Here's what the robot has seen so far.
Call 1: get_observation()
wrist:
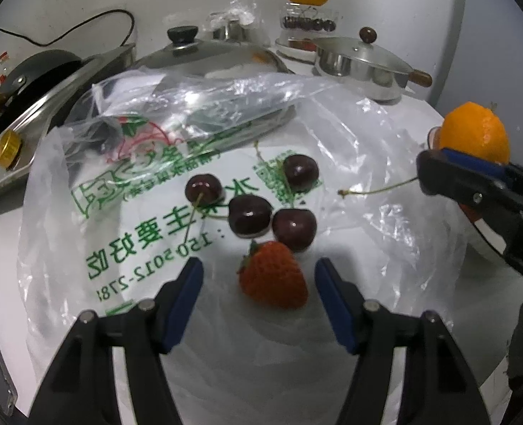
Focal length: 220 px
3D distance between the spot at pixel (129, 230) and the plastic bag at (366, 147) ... 19.0 cm
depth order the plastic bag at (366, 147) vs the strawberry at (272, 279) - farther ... The plastic bag
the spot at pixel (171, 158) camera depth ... 17.2 cm
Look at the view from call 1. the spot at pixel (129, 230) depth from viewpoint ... 14.6 cm
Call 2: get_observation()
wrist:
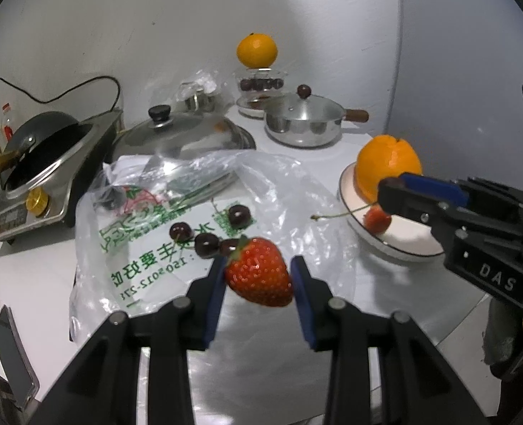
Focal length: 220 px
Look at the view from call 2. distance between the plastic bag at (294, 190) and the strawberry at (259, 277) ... 15.1 cm
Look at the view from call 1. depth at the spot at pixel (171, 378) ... 9.0 cm
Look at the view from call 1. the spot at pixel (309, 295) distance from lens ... 12.3 cm
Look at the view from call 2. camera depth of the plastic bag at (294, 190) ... 23.5 cm
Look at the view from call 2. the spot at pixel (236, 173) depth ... 27.4 cm
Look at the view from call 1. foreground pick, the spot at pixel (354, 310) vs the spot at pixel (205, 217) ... The spot at pixel (354, 310)
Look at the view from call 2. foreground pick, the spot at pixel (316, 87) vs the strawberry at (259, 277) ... The strawberry at (259, 277)
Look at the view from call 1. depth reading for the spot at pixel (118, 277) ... 12.4 cm
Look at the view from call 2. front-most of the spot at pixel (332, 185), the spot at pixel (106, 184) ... The spot at pixel (106, 184)
